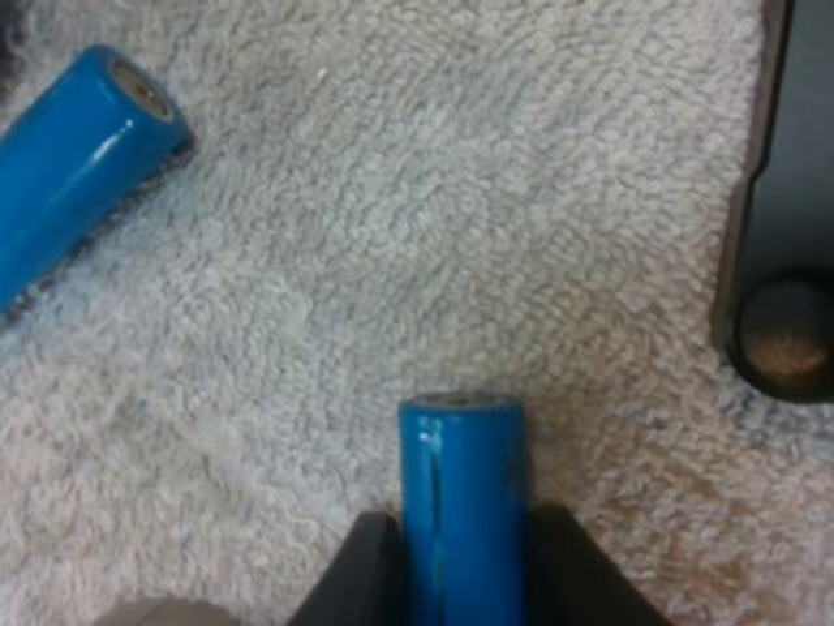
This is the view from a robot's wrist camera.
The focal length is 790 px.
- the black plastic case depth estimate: 10 cm
